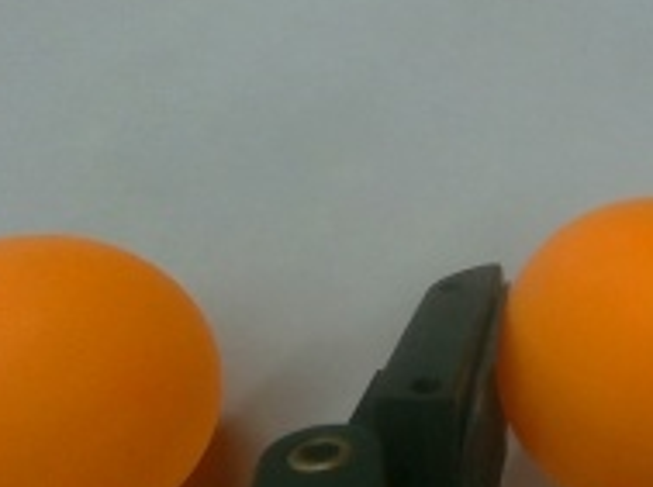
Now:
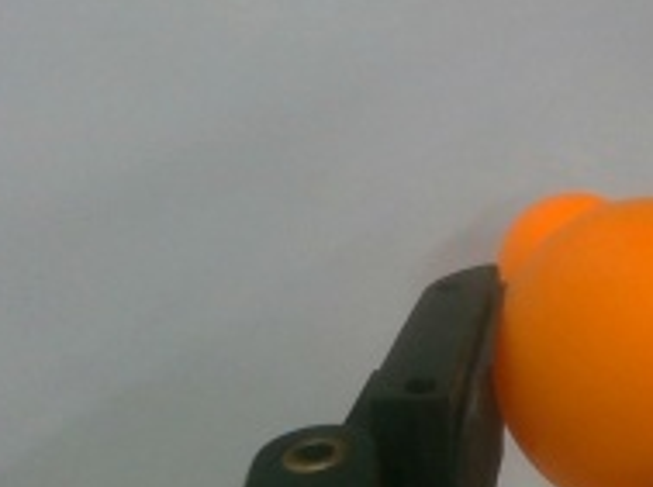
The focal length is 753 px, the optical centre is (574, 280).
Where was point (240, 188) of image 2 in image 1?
out of view
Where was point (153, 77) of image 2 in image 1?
out of view
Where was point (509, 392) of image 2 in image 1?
on the gripper
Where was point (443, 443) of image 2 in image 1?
on the gripper
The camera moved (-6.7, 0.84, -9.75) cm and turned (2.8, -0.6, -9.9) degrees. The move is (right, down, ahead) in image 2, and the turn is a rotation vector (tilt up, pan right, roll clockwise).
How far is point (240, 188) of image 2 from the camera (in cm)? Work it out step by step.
In image 1: out of view, so can't triangulate
Estimated depth ≈ 20.7 cm
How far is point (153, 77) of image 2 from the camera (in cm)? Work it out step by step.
In image 1: out of view, so can't triangulate
Estimated depth ≈ 21.9 cm
